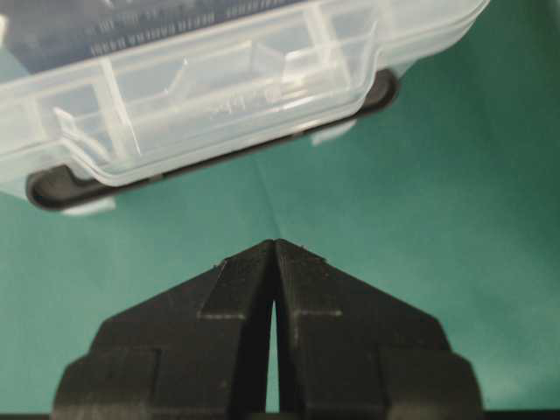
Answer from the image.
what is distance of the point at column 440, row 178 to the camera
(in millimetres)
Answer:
331
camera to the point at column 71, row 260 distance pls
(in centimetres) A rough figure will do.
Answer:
30
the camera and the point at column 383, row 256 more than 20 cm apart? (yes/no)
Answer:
Yes
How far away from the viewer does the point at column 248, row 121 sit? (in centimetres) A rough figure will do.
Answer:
19
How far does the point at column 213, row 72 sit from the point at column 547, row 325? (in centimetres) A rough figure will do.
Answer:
26
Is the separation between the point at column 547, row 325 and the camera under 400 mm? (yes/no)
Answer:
Yes
